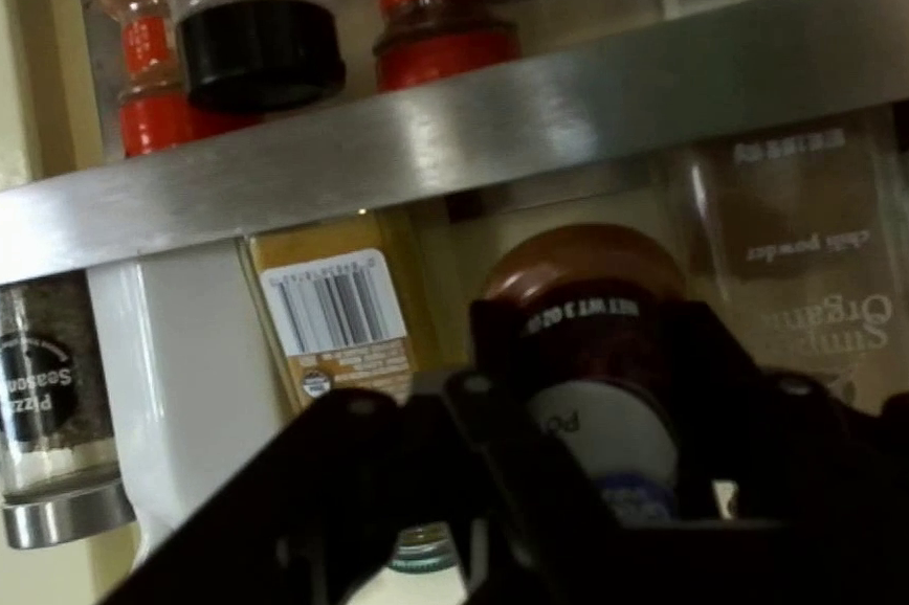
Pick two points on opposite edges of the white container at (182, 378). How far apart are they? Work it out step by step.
Actual size ≈ 5.0 cm
Edge pixels: (112, 414), (283, 386)
Apparent size = √((283 − 112)² + (414 − 386)²) = 173 px
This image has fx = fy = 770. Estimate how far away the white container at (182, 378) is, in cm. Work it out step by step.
Depth = focal length × actual size / apparent size = 770 × 5.0 / 173 = 22.3 cm
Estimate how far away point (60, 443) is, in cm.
22.4
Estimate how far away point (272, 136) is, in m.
0.177
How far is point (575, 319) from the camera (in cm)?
14.4
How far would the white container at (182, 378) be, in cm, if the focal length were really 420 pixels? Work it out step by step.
Depth = focal length × actual size / apparent size = 420 × 5.0 / 173 = 12.1 cm
